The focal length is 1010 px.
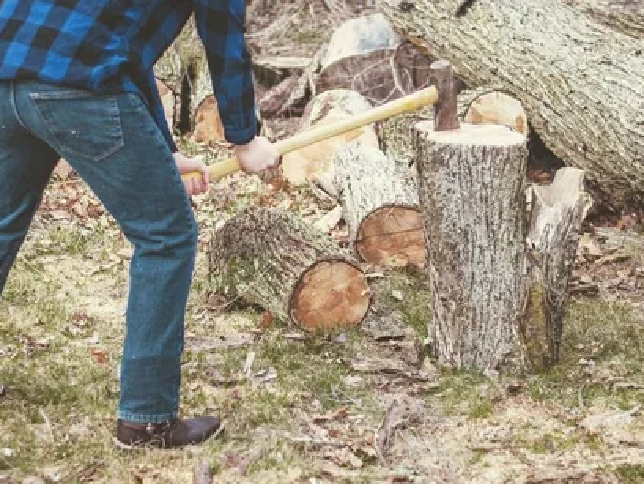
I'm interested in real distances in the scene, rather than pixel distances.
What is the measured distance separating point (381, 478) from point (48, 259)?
2.68 meters

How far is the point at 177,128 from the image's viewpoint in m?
7.26

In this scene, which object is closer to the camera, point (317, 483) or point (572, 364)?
point (317, 483)

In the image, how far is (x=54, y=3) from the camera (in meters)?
2.70

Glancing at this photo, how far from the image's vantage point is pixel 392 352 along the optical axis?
4.18 m

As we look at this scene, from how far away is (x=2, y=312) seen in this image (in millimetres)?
4429

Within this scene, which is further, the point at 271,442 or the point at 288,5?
the point at 288,5

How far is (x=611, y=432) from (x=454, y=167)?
1060 mm

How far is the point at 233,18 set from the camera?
2.84 metres

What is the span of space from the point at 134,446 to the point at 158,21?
1290mm

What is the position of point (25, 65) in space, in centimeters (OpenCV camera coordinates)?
(-80, -47, 270)

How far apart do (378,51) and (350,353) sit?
3.45m

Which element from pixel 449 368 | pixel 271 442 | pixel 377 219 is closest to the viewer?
pixel 271 442

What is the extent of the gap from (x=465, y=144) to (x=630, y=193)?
2.13 metres

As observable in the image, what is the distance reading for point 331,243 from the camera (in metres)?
4.45

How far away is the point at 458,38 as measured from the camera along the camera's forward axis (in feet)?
20.8

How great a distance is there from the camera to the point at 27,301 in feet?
15.1

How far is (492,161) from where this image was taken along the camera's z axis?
143 inches

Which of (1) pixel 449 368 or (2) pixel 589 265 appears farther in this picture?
(2) pixel 589 265

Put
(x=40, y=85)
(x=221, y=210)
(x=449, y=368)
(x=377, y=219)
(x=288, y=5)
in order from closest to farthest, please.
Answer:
(x=40, y=85) → (x=449, y=368) → (x=377, y=219) → (x=221, y=210) → (x=288, y=5)

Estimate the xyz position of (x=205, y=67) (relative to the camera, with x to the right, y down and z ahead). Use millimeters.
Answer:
(-846, -1269, 7304)

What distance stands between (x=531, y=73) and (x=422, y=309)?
1916mm

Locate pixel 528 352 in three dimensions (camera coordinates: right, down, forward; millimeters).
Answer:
(789, 422, 3895)
